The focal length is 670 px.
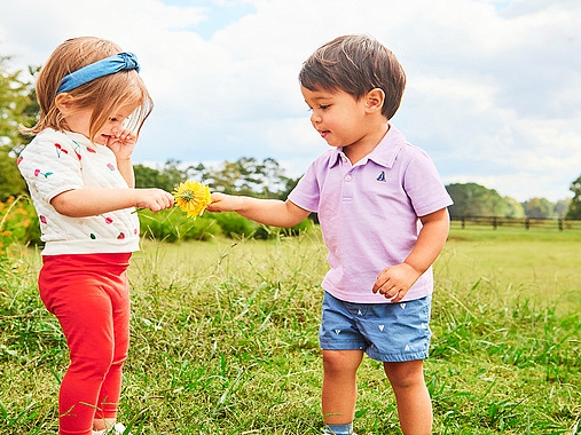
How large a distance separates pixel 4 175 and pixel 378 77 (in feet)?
49.3

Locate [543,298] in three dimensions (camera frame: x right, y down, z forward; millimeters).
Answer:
(2071, 661, 5533)

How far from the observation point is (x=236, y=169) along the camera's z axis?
5.90m

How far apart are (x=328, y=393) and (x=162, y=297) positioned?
1.89 m

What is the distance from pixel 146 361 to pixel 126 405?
713 millimetres

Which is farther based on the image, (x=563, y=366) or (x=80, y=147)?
(x=563, y=366)

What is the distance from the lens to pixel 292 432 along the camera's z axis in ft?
8.67

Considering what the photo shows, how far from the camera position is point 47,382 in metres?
3.21

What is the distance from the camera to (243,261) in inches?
192

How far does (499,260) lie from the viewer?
6.91m

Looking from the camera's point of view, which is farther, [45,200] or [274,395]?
[274,395]

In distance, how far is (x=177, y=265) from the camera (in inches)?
187

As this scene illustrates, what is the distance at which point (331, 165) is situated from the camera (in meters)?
2.45

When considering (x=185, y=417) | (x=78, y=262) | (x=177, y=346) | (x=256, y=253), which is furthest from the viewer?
(x=256, y=253)

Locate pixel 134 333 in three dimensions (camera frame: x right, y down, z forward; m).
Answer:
(-0.85, 0.63, 3.66)

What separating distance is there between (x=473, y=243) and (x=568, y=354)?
2525mm

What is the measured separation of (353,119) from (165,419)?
4.49 feet

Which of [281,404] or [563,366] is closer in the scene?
[281,404]

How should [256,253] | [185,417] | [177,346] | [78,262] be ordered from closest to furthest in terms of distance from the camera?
1. [78,262]
2. [185,417]
3. [177,346]
4. [256,253]

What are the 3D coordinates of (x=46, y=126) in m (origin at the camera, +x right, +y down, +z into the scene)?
(-0.82, -0.31, 2.27)

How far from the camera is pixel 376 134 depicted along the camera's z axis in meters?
2.38

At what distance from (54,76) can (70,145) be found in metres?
0.26

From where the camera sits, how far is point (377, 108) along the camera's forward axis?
7.58ft
